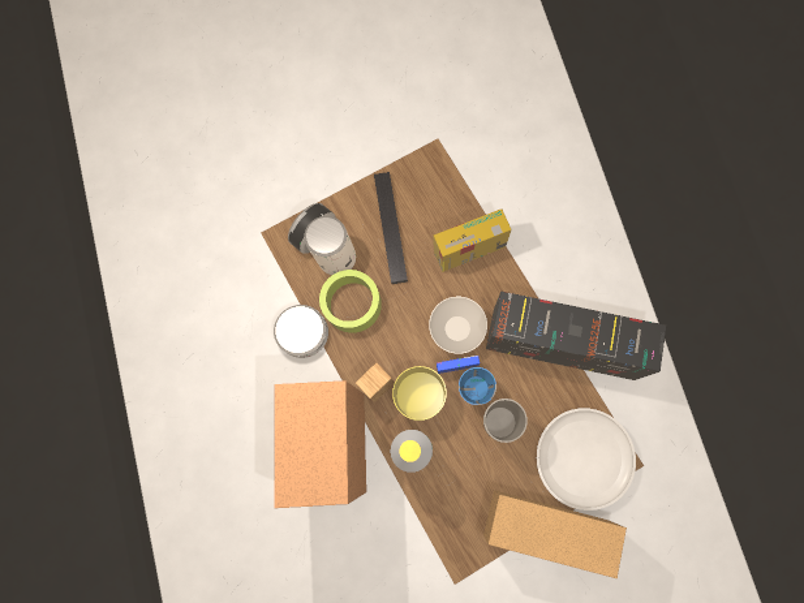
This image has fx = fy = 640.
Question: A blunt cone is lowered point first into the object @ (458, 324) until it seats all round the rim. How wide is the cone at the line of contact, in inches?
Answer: 3.6 inches

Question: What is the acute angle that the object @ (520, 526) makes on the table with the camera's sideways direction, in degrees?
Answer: 15 degrees

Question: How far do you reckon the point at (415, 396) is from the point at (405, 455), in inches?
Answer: 6.6 inches

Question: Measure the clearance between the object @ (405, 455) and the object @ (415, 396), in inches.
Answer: 0.6 inches

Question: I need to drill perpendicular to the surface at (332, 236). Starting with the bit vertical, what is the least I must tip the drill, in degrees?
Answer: 0 degrees

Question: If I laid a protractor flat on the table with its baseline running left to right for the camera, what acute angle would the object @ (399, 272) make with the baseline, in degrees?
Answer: 81 degrees

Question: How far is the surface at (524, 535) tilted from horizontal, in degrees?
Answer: 0 degrees

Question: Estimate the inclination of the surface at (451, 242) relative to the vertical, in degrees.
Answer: 90 degrees

